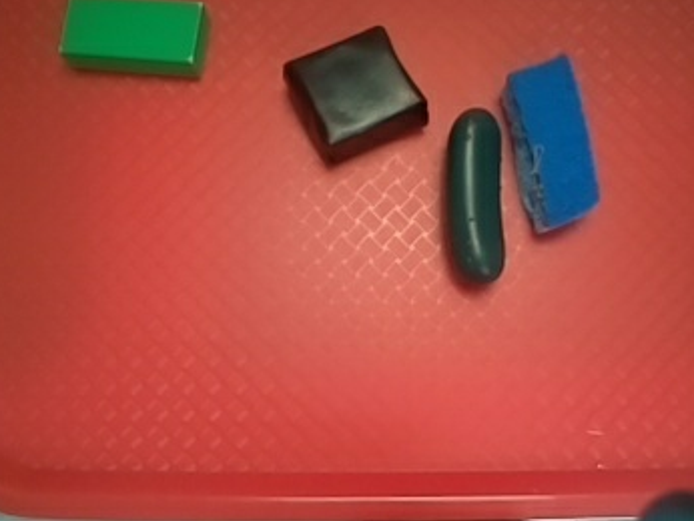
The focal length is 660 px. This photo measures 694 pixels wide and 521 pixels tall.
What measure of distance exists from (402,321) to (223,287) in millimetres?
81

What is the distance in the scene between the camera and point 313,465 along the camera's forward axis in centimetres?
28.5

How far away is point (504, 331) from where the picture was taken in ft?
0.961

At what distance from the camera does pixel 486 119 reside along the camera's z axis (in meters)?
0.292

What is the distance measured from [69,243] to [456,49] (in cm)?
19.8

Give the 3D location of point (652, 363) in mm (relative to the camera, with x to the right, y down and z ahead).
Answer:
(139, 45, 288)

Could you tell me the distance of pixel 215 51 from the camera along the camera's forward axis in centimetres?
32.2

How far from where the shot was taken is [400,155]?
1.014 feet

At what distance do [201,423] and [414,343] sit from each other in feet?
0.331

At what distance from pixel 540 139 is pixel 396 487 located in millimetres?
163

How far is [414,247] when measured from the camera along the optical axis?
0.301 m

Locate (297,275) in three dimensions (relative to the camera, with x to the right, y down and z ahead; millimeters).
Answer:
(-22, 6, 301)

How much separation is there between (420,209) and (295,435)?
11.6 cm

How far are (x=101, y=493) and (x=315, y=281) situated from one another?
0.131m

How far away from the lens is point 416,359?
292 millimetres

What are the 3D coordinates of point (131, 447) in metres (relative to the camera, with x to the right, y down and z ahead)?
(-0.096, 0.082, 0.289)

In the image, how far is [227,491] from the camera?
0.912 feet

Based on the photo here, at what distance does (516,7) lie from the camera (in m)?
0.321
